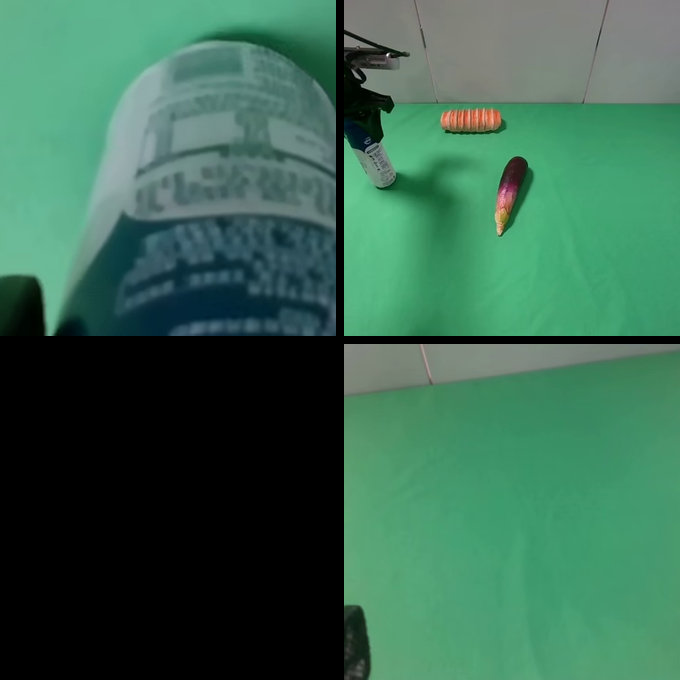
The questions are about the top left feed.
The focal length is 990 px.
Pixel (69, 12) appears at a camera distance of 9 in.
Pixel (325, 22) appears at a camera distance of 9 in.
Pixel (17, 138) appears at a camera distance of 9 in.
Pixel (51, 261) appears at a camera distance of 9 in.
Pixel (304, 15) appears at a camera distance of 9 in.
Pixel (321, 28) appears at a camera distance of 9 in.
